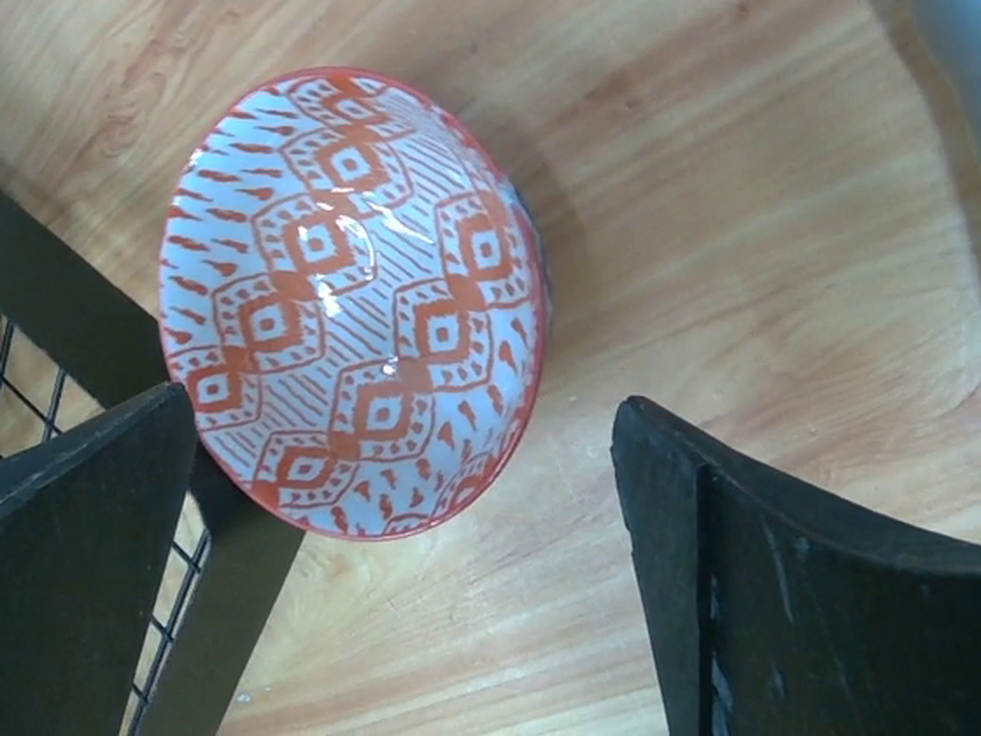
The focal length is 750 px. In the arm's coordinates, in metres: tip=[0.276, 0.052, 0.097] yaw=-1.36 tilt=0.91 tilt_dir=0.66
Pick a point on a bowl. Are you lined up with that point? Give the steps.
Bowl: pixel (358, 305)
Going straight down, the gripper lands at: (523, 360)
Error right in the image: about -0.059 m
Error up in the image: about 0.013 m
Image right, in the arm's axes = (cos(yaw), sin(yaw)) = (cos(-1.36), sin(-1.36)) = (0.209, -0.978)
Image up, in the arm's axes = (-sin(yaw), cos(yaw)) = (0.978, 0.209)
Move = error right * image right + error up * image up = -0.059 * (0.209, -0.978) + 0.013 * (0.978, 0.209) = (0.000, 0.060) m
Goal = tip + move = (0.276, 0.052) + (0.000, 0.060) = (0.276, 0.112) m
Distance to move = sqrt(0.000^2 + 0.060^2) = 0.060 m
Lined up (within 0.02 m)? 0.060 >= 0.02, so no
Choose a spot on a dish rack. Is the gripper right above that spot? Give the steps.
Dish rack: pixel (79, 363)
Going straight down, the gripper lands at: (523, 360)
Error right in the image: about -0.122 m
Error up in the image: about -0.003 m
Image right, in the arm's axes = (cos(yaw), sin(yaw)) = (cos(-1.36), sin(-1.36)) = (0.209, -0.978)
Image up, in the arm's axes = (-sin(yaw), cos(yaw)) = (0.978, 0.209)
Move = error right * image right + error up * image up = -0.122 * (0.209, -0.978) + (-0.003) * (0.978, 0.209) = (-0.028, 0.119) m
Goal = tip + move = (0.276, 0.052) + (-0.028, 0.119) = (0.248, 0.171) m
Distance to move = sqrt((-0.028)^2 + 0.119^2) = 0.122 m
Lined up (within 0.02 m)? 0.122 >= 0.02, so no
